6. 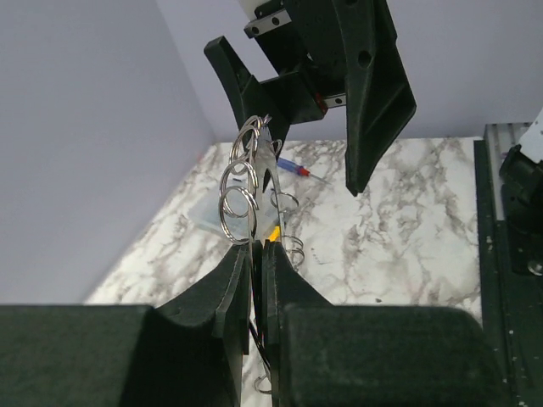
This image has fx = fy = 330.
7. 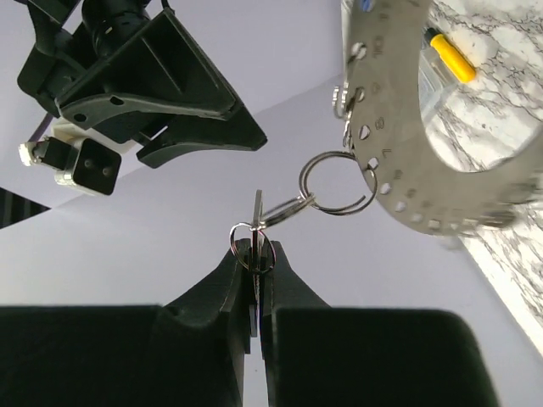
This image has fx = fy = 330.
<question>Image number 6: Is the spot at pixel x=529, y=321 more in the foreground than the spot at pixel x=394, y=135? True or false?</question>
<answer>False</answer>
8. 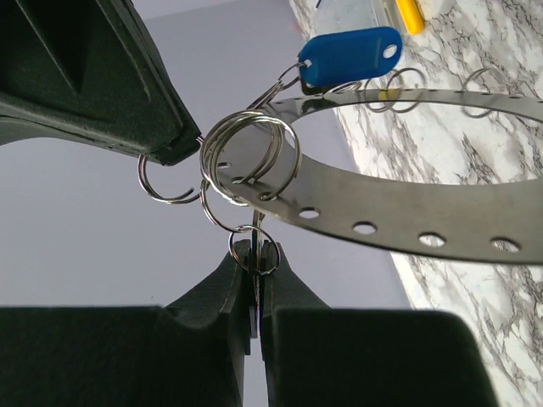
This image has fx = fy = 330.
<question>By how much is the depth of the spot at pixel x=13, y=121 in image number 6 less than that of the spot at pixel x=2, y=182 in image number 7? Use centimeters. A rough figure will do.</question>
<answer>30 cm</answer>
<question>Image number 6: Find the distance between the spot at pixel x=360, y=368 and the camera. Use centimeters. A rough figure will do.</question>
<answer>3 cm</answer>
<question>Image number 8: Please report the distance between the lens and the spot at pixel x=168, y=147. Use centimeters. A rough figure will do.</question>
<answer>10 cm</answer>
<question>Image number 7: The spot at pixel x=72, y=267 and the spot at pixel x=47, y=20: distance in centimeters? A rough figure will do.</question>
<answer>77 cm</answer>
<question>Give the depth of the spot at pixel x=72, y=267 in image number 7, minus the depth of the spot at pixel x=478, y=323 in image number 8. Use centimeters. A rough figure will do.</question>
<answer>38 cm</answer>
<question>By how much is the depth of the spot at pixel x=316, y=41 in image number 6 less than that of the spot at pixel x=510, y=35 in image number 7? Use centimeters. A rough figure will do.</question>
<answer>13 cm</answer>
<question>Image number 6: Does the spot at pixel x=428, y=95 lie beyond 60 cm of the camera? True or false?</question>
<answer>True</answer>
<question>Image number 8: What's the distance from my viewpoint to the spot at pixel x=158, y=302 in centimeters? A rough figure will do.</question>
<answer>65 cm</answer>
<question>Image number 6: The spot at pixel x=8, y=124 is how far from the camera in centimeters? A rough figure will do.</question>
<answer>55 cm</answer>
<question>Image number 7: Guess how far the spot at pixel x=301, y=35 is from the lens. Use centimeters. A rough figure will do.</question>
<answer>81 cm</answer>
